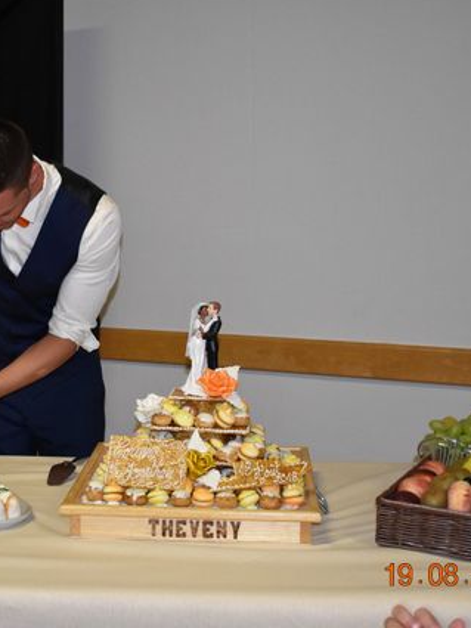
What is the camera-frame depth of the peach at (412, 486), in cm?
173.7
